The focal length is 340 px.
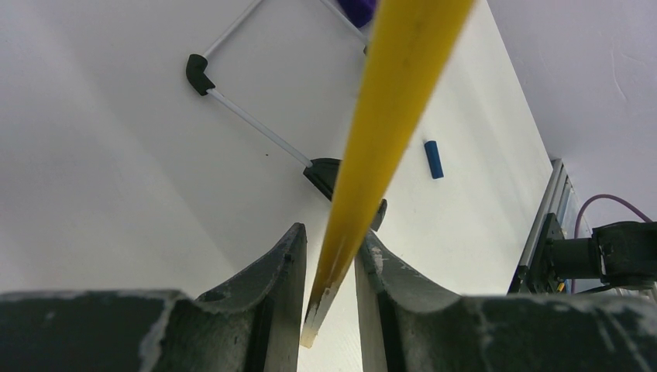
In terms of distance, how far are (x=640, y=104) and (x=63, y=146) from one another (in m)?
0.861

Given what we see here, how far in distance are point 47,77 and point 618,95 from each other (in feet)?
2.777

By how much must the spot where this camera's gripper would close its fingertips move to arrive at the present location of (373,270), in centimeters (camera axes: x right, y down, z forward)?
(1.3, 0.4, -5.9)

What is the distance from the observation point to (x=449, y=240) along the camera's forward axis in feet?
1.197

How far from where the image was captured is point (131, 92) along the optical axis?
0.181 m

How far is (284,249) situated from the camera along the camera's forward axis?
0.348ft

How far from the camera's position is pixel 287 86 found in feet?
0.839

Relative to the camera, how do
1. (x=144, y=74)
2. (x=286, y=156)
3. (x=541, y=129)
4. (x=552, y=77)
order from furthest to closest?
(x=541, y=129)
(x=552, y=77)
(x=286, y=156)
(x=144, y=74)

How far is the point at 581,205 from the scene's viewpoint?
774 millimetres

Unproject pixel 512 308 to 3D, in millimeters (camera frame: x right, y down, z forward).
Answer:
(18, 12, 33)

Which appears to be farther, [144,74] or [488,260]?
[488,260]

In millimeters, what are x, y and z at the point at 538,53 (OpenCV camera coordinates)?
(416, -273, 676)

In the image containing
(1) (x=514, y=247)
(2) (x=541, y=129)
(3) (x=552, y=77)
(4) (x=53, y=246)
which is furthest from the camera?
(2) (x=541, y=129)

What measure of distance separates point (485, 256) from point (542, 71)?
49.0cm

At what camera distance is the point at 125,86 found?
0.589 feet

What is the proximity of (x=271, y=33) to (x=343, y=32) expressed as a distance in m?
0.087

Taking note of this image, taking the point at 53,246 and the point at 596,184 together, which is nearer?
the point at 53,246

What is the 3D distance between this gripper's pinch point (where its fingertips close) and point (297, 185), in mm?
99

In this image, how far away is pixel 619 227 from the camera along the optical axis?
18.00 inches

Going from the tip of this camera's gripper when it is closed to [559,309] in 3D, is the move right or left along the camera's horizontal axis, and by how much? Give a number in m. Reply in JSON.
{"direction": "right", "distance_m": 0.024}

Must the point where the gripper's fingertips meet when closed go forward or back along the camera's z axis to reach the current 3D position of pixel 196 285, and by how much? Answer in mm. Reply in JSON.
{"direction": "forward", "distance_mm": 34}

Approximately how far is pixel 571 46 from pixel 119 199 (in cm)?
78.9

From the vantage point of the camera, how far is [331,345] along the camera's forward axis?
0.767 feet

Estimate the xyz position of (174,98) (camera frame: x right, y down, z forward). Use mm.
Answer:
(-94, -52, 196)

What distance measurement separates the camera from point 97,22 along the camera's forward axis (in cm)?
17.6

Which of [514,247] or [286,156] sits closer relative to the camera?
[286,156]

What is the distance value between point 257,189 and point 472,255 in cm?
28.6
